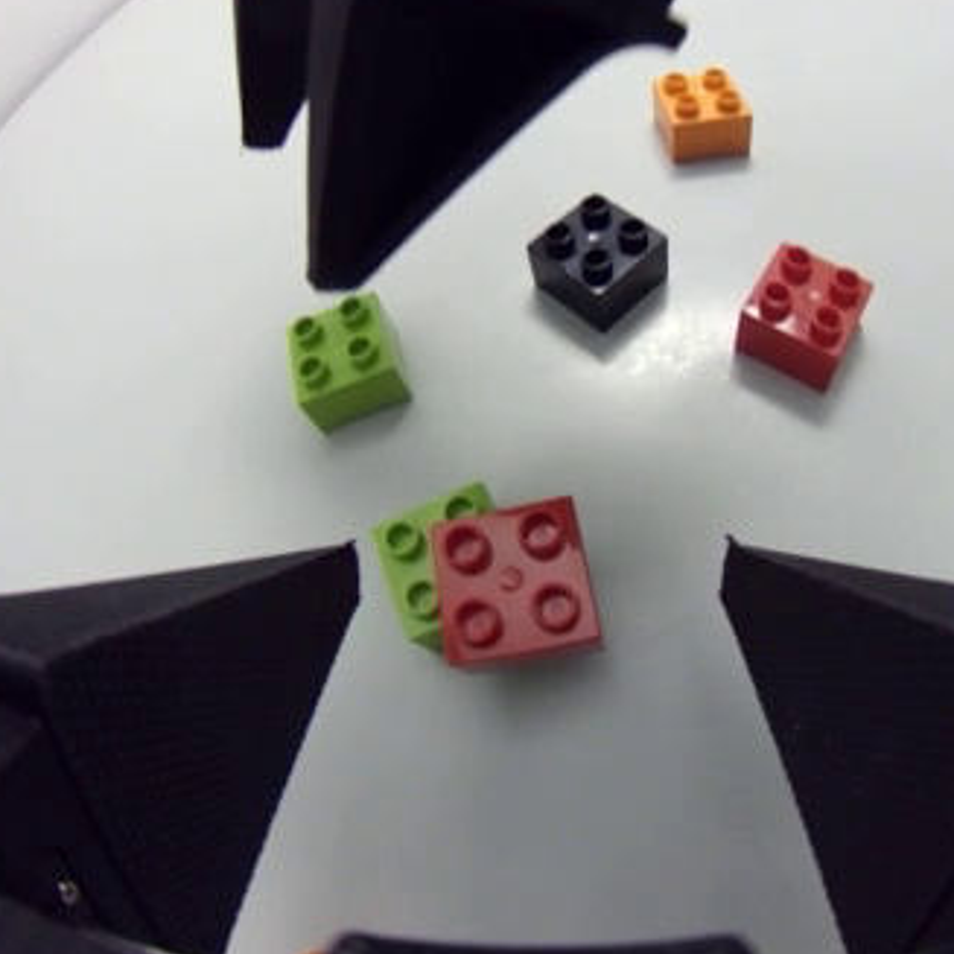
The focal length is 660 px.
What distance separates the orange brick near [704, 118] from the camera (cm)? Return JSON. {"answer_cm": 22.2}
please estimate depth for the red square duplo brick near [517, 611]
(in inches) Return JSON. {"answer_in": 5.0}
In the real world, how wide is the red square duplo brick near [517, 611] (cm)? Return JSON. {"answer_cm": 3.1}
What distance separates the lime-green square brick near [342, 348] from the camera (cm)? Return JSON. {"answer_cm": 19.3}
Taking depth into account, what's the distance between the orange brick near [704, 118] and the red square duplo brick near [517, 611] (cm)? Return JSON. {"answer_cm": 18.3}
